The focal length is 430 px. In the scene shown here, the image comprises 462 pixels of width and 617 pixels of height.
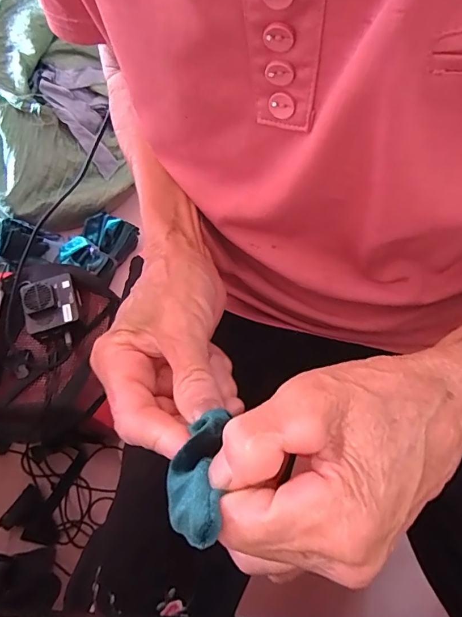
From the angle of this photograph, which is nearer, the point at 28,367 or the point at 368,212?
the point at 368,212

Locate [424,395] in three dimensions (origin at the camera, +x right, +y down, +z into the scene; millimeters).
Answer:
(73, 32, 174)

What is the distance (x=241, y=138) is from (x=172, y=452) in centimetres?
16.1

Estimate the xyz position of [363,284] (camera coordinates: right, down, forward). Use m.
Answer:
(0.086, -0.017, 0.291)

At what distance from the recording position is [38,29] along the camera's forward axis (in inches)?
37.48

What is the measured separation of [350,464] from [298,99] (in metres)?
0.154

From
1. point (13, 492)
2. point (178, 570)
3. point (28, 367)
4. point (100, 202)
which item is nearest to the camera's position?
point (178, 570)

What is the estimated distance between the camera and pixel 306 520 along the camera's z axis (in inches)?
5.96

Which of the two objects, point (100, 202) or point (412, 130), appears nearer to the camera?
point (412, 130)

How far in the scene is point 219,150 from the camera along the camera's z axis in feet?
0.783

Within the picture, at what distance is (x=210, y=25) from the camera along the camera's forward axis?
17.4cm

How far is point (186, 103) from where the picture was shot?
219 millimetres

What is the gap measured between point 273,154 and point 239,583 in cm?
32.7

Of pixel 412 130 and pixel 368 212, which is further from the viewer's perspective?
pixel 368 212

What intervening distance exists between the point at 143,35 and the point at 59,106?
0.898 meters

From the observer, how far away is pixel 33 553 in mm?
802

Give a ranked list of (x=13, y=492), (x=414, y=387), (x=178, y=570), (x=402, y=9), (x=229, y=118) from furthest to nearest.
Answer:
(x=13, y=492) → (x=178, y=570) → (x=229, y=118) → (x=414, y=387) → (x=402, y=9)

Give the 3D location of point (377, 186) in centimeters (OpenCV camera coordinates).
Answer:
(7.0, -5.9, 20.7)

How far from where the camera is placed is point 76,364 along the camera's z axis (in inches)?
23.84

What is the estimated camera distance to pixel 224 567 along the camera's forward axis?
0.350m

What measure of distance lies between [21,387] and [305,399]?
1.770ft

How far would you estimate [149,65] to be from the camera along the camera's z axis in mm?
207

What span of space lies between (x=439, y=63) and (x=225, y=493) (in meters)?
0.179
